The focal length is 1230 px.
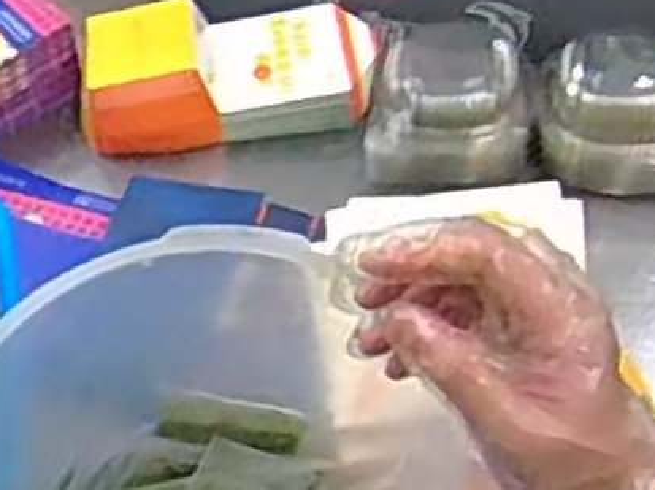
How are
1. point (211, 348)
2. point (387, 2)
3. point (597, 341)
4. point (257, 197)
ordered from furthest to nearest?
1. point (387, 2)
2. point (257, 197)
3. point (211, 348)
4. point (597, 341)

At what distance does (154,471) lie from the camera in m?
0.740

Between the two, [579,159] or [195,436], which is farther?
[579,159]

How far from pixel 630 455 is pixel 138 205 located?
526 millimetres

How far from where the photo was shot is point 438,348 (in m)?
0.462

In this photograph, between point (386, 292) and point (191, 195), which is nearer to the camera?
point (386, 292)

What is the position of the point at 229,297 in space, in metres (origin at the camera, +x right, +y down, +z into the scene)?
(-0.064, 0.034, 0.802)

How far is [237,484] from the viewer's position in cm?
67.2

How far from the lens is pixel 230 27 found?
1.036 meters

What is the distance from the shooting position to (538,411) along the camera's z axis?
0.469m

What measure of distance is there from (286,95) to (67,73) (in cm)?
18.0

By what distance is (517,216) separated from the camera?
85.8 cm

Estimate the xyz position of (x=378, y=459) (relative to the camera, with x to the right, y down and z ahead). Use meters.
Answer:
(0.030, 0.128, 0.754)

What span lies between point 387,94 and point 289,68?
3.89 inches

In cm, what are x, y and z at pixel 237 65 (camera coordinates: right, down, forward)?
(-7.5, -14.8, 101.3)

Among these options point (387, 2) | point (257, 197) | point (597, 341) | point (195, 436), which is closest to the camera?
point (597, 341)

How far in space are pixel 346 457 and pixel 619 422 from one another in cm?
30.1

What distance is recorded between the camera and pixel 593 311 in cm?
46.6

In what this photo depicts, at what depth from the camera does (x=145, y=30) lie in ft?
3.220

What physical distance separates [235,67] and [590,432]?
60.7 centimetres

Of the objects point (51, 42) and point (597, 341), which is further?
point (51, 42)

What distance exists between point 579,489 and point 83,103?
0.646 meters

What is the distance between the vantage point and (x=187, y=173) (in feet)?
3.172
